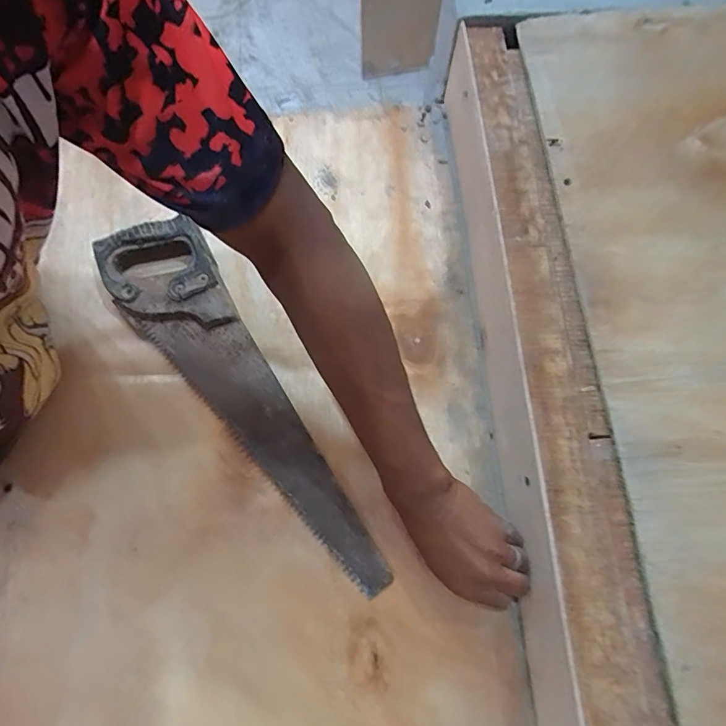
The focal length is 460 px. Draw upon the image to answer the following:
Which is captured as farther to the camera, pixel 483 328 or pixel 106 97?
pixel 483 328

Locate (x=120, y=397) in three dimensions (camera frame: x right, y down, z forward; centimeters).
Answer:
(-25.3, 3.7, 47.8)

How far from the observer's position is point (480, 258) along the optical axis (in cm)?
49.3

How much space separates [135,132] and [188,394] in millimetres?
281

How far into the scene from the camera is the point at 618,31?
504 mm

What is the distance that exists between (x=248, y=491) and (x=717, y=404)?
0.417 metres

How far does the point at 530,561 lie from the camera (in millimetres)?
384

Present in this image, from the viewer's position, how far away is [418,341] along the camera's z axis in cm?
49.7

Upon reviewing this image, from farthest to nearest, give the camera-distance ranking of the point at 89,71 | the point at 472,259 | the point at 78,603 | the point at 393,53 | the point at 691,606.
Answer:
the point at 393,53 → the point at 472,259 → the point at 78,603 → the point at 691,606 → the point at 89,71

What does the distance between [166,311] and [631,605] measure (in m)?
0.490

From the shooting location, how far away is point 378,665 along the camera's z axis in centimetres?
40.3

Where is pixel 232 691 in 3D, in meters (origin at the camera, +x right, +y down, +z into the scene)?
(-0.115, 0.288, 0.402)

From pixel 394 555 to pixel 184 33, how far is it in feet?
1.374

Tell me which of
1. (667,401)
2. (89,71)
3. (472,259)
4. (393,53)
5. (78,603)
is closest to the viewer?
(89,71)

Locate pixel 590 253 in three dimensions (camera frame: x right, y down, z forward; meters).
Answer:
(0.207, -0.100, 0.416)

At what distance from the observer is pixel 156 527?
1.448ft

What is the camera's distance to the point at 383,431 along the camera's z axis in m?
0.365

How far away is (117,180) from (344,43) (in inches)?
55.43

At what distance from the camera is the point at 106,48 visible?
216 millimetres

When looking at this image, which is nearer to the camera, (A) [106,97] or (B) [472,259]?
(A) [106,97]

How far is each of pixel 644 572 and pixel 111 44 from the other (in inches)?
18.23

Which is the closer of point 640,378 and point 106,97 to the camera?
point 106,97

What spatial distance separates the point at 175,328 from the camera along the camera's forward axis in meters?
0.483
